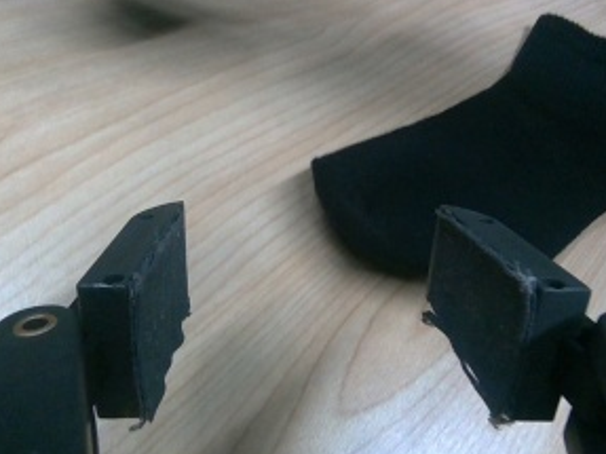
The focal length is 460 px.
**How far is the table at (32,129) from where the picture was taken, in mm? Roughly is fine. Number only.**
146

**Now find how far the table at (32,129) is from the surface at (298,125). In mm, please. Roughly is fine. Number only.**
98

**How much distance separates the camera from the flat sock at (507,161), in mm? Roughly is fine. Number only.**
210

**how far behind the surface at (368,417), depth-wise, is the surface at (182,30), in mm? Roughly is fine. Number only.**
78

